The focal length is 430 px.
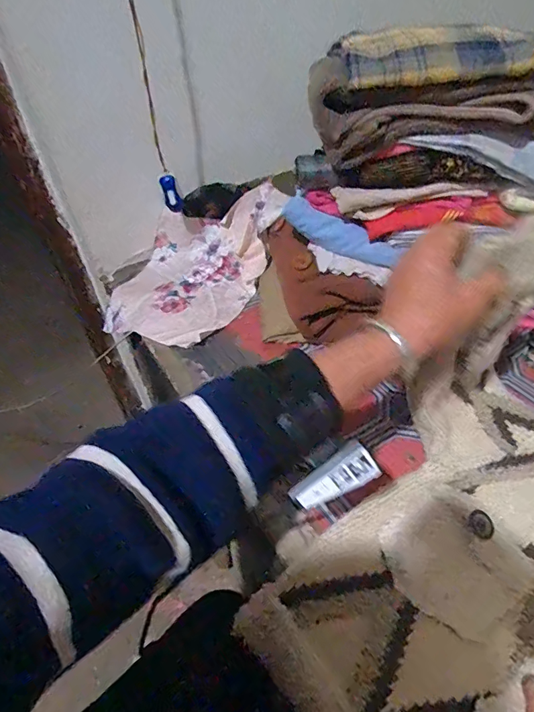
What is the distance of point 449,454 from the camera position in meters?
0.48

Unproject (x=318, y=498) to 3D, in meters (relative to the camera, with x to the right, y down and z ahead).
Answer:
(0.038, 0.105, 0.319)

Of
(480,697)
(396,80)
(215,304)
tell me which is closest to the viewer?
(480,697)

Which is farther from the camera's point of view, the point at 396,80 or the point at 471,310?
the point at 396,80

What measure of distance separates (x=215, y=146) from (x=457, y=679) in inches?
34.47

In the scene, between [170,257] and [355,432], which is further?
[170,257]

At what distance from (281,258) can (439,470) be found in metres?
0.40

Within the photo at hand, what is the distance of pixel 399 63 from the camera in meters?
0.45

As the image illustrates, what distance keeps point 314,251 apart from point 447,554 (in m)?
0.40

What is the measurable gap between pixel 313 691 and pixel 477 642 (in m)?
0.14

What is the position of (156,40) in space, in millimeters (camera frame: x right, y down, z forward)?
(-160, -457, 625)

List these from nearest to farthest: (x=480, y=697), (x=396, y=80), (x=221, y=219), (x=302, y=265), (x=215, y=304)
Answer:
(x=480, y=697)
(x=396, y=80)
(x=302, y=265)
(x=215, y=304)
(x=221, y=219)

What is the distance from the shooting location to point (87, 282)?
1001mm

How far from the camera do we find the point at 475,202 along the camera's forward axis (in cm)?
56.1

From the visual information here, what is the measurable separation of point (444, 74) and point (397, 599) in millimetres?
522

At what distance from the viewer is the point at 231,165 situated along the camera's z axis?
89.5cm

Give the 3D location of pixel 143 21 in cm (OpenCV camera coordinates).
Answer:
(-16.6, -45.1, 58.1)

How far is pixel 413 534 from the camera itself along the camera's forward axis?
42.8 centimetres

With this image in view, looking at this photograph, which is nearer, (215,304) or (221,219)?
(215,304)

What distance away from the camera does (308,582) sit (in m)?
0.40

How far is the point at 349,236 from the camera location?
589mm

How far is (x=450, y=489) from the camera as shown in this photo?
456mm

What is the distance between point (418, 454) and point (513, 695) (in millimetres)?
233
